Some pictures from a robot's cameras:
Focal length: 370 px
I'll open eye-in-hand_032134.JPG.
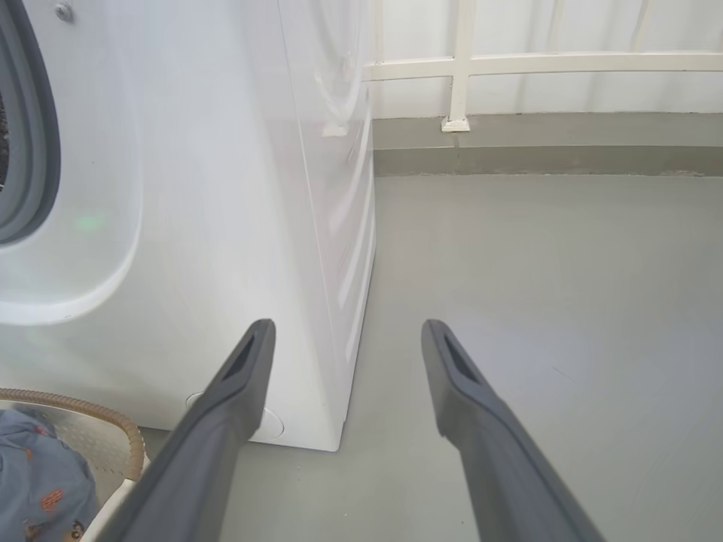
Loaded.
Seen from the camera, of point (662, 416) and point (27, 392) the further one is point (662, 416).
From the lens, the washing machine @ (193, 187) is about 19 cm away.
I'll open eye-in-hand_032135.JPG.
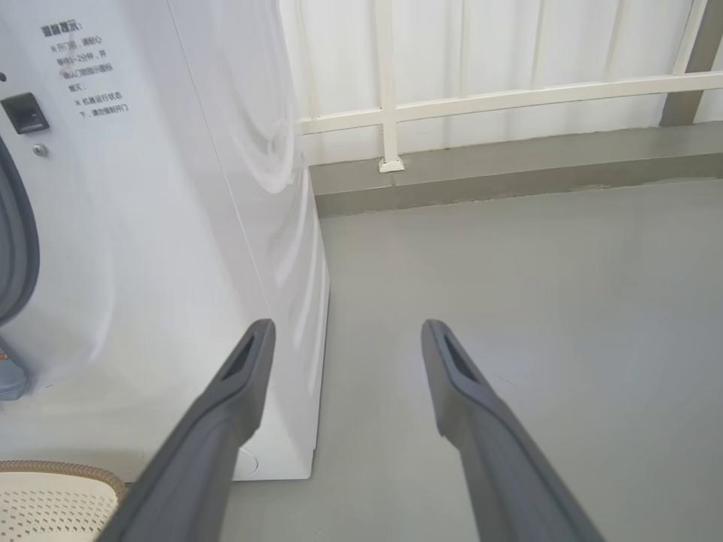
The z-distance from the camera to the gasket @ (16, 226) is 24 cm.
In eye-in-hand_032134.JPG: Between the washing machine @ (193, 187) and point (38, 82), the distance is 10 cm.
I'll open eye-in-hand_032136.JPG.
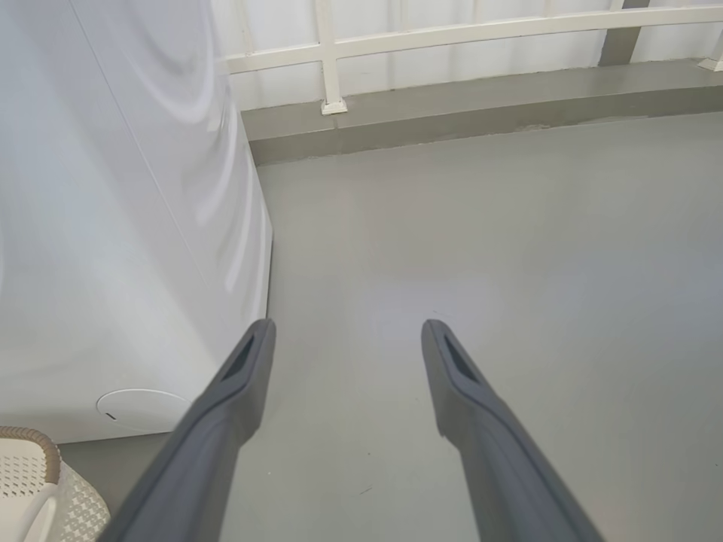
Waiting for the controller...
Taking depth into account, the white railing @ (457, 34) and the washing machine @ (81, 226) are 95 cm apart.
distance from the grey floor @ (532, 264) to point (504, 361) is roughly 20 cm
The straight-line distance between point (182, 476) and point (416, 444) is 41 cm.
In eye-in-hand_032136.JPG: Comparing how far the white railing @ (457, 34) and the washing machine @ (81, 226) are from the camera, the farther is the white railing.
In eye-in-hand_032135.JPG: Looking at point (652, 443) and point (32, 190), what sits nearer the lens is point (32, 190).
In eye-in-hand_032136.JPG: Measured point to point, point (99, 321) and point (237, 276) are 17 cm apart.
